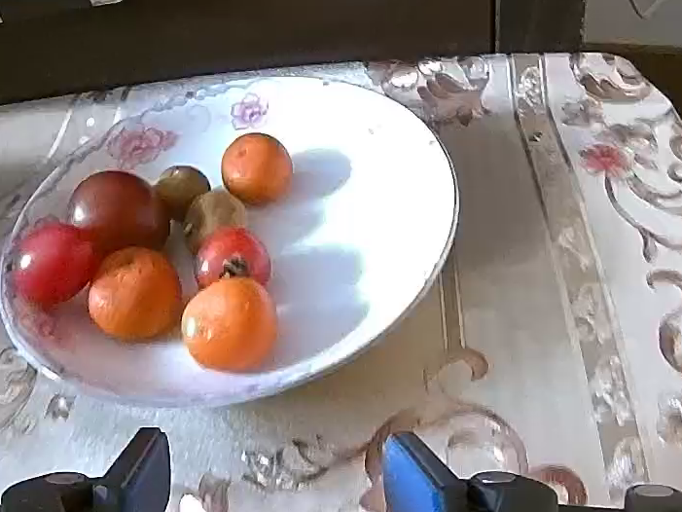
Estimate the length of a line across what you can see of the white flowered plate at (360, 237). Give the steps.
Real span ≈ 17.9 cm
Edges: (12, 341), (443, 149)
Span in the image = √((443 − 12)² + (341 − 149)²) = 472 px
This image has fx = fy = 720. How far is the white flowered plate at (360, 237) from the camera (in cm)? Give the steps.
Depth = focal length × real span / span in the image = 720 × 17.9 / 472 = 27.3 cm
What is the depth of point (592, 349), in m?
0.240
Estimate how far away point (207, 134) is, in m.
0.344
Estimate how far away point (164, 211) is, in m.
0.292
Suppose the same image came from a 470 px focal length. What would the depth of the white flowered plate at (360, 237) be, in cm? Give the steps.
Depth = focal length × real span / span in the image = 470 × 17.9 / 472 = 17.8 cm
